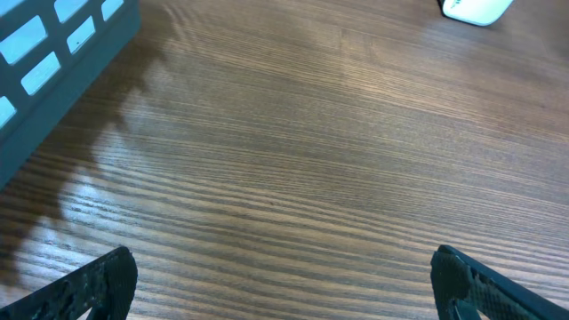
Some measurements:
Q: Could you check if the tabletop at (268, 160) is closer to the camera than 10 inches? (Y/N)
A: Y
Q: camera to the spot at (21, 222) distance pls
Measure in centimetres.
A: 16.1 centimetres
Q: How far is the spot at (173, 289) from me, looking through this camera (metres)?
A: 0.163 metres
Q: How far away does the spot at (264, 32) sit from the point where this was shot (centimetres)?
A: 29.3 centimetres
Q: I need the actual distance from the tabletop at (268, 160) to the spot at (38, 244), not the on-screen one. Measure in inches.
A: 5.7 inches
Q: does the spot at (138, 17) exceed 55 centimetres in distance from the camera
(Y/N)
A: N
